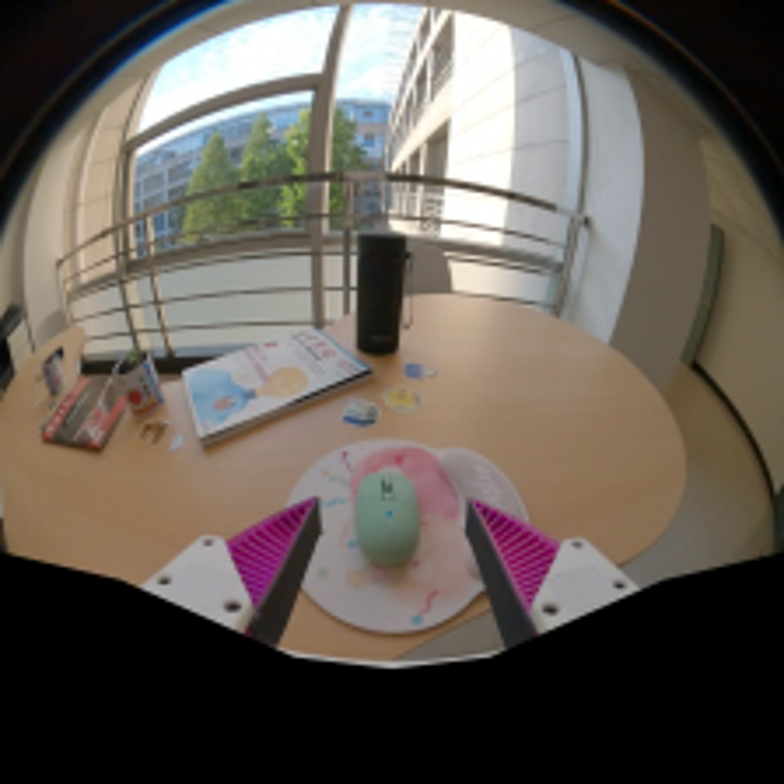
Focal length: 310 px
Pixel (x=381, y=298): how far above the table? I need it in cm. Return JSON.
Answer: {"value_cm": 10.6}
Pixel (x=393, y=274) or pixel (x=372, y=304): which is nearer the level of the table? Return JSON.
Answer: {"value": "pixel (x=372, y=304)"}
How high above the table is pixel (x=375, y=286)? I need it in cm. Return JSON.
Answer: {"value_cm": 12.6}
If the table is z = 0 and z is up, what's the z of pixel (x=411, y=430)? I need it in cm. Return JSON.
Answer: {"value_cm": 0.0}
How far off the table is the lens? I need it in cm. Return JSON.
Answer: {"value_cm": 27.2}
